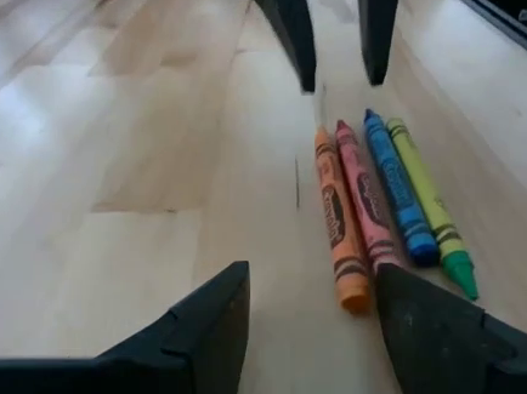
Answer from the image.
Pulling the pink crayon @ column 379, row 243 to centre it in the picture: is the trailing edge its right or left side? Right
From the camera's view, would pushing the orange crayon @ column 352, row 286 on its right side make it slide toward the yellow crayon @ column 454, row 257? No
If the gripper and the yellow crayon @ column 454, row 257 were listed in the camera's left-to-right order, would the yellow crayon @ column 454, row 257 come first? No
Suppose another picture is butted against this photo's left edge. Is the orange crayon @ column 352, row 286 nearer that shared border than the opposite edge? No
